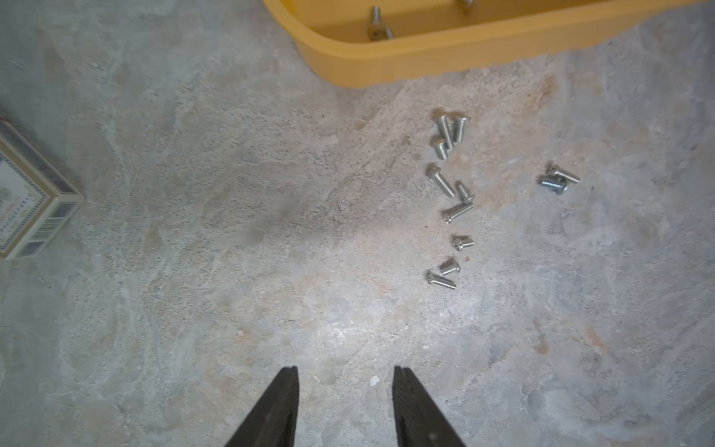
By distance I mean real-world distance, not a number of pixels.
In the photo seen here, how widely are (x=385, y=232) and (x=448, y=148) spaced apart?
69mm

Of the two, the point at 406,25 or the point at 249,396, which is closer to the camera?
the point at 406,25

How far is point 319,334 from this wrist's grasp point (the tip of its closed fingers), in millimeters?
104

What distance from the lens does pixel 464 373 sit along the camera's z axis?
198mm

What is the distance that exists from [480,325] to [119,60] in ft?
1.016

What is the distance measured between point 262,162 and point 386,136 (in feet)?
0.290

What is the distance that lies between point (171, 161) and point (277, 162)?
0.074 metres

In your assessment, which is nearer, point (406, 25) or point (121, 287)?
point (406, 25)

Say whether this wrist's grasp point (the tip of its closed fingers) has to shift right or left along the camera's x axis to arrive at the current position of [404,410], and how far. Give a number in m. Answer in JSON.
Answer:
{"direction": "right", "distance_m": 0.017}

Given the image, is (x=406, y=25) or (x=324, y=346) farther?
(x=324, y=346)

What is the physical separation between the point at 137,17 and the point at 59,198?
0.402 feet

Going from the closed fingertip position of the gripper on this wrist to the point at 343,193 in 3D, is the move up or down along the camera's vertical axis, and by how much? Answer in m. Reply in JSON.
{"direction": "up", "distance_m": 0.076}

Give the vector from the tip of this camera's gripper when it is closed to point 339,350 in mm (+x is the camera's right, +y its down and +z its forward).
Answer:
(-8, 36, 100)

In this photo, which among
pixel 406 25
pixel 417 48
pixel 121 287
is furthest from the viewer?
pixel 121 287

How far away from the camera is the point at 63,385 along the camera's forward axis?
0.651 ft

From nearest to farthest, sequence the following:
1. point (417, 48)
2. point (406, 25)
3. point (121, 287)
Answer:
1. point (417, 48)
2. point (406, 25)
3. point (121, 287)

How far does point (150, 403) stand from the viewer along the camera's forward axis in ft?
0.658

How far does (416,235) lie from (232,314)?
0.149 metres

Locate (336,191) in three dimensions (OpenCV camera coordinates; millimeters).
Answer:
(-10, -27, 179)

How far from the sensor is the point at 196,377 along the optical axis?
0.198m

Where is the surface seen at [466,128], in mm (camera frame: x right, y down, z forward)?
(80, -67, 172)

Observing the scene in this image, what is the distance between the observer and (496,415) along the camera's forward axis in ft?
0.667

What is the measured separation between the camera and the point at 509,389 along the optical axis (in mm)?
200

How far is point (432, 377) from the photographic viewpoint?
0.198 meters

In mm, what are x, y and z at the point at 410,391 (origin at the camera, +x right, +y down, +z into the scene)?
(19, 46, 77)

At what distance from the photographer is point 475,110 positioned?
170 mm

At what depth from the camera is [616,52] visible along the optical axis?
0.541ft
